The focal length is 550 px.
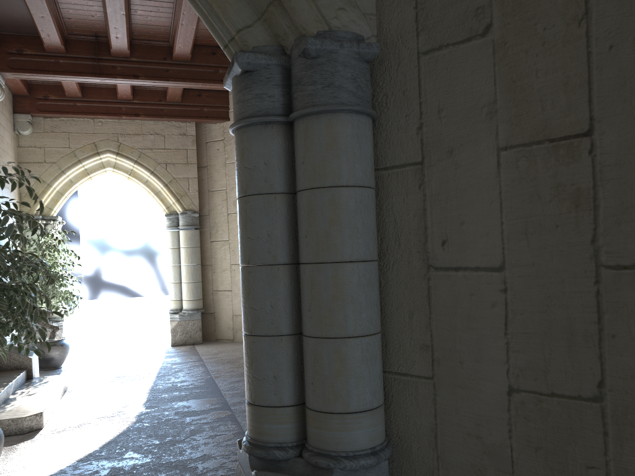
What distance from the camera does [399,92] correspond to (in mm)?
1778

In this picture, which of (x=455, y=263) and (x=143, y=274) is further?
(x=143, y=274)

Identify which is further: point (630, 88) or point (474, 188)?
point (474, 188)

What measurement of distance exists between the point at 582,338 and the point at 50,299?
538 cm

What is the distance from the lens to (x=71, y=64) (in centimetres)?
533

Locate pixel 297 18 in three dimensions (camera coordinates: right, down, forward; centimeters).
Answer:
(-6, -75, 169)

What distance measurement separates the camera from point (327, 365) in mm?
1695

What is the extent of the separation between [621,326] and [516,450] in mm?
461

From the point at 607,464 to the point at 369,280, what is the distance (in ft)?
2.62

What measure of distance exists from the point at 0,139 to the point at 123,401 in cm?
338

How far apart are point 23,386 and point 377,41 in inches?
164

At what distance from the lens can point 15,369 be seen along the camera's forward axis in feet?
15.8

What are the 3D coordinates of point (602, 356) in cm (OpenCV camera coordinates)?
(72, 23, 138)

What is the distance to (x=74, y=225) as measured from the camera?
854 centimetres

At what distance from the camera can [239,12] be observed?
5.84 feet

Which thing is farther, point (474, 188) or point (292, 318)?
point (292, 318)

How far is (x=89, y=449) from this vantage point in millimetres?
3248

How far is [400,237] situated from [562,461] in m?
0.79

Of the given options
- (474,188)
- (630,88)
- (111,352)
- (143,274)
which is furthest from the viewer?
(143,274)

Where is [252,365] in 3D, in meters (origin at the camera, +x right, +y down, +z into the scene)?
(-0.22, 0.34, 1.83)

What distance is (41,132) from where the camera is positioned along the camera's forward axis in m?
6.71

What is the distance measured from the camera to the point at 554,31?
1.43 m

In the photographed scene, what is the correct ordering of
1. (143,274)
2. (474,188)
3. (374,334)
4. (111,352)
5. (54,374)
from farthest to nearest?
(143,274) > (111,352) > (54,374) > (374,334) > (474,188)
